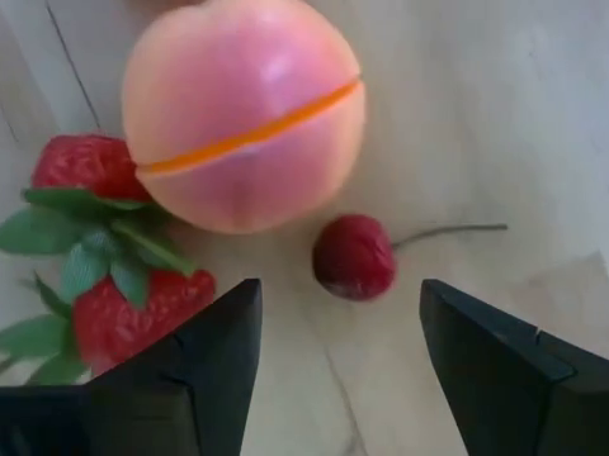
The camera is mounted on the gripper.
What gripper opening do I need for the small dark-red cherry? 2 centimetres
Which is nearer to the camera, would you say: the peach ball or the small dark-red cherry? The peach ball
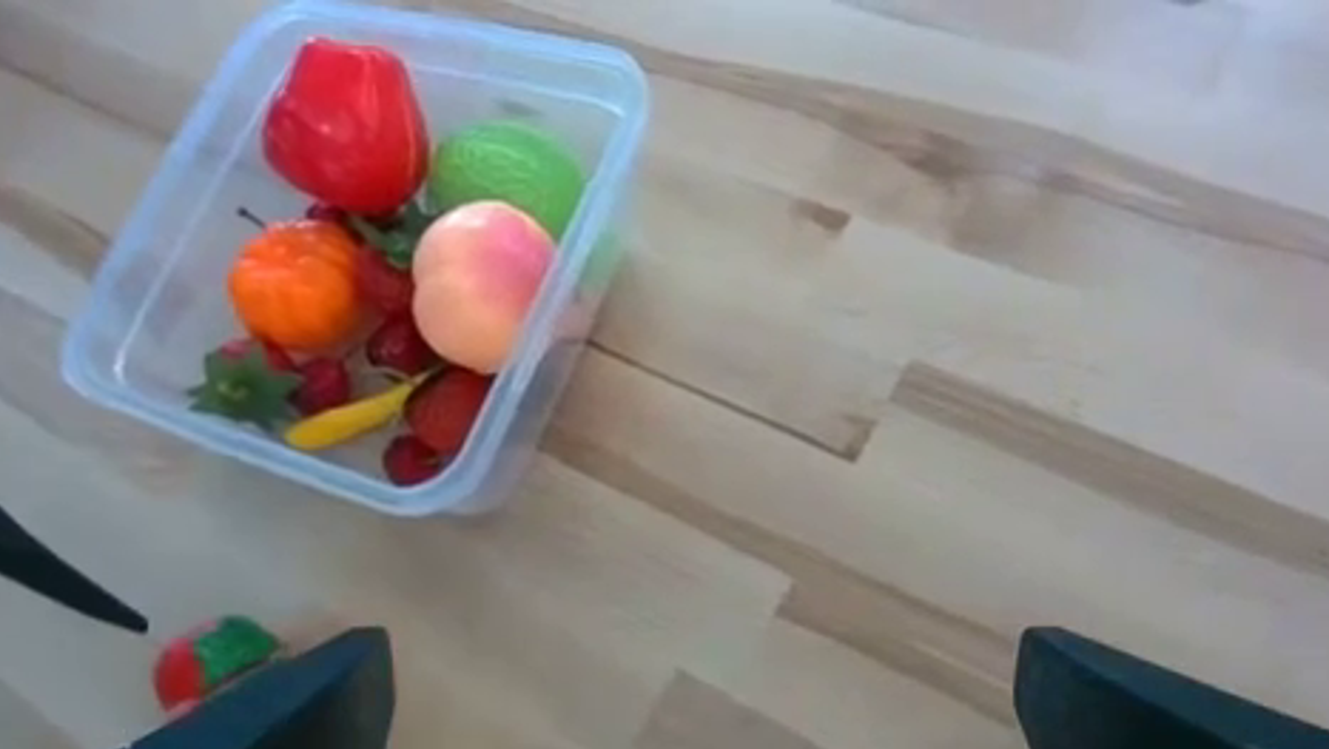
What gripper opening do I need for the peach ball at (482, 280)? 4 centimetres
Which is nearer to the camera, would you say: the peach ball at (482, 280) or the tupperware? The peach ball
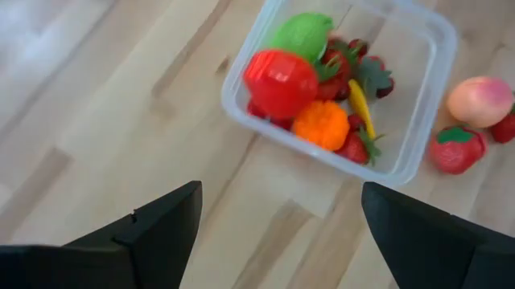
What gripper opening do I need for the bright pink-red ball at (280, 80)? 6 centimetres
Which is nearer to the camera, would you say: the green ball at (302, 34) or the bright pink-red ball at (280, 80)? The bright pink-red ball
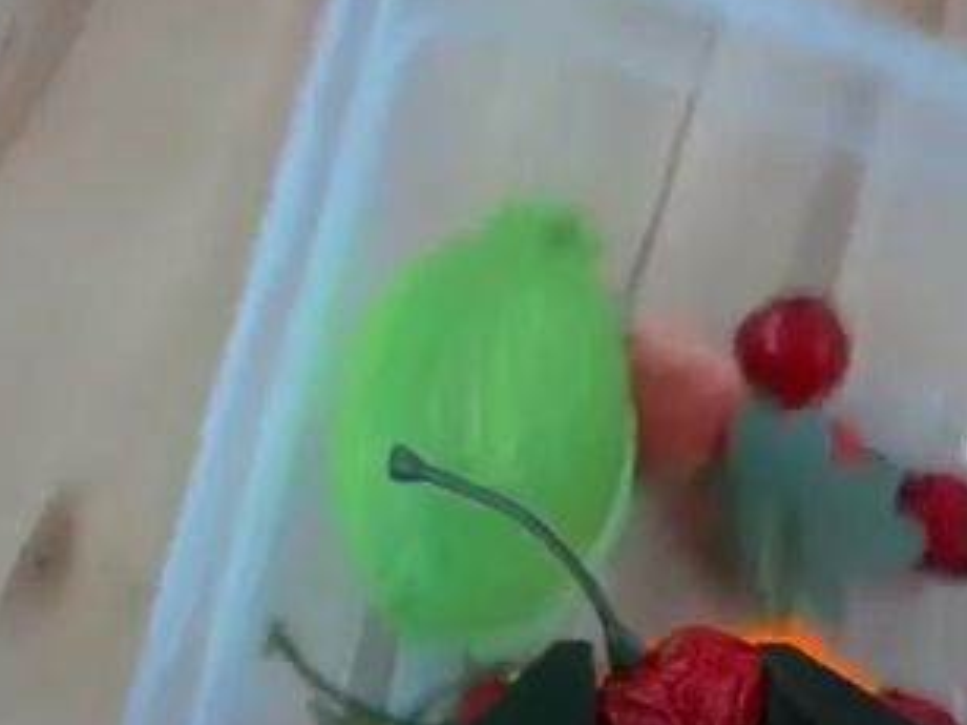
What gripper opening do I need for the green fruit? 5 centimetres
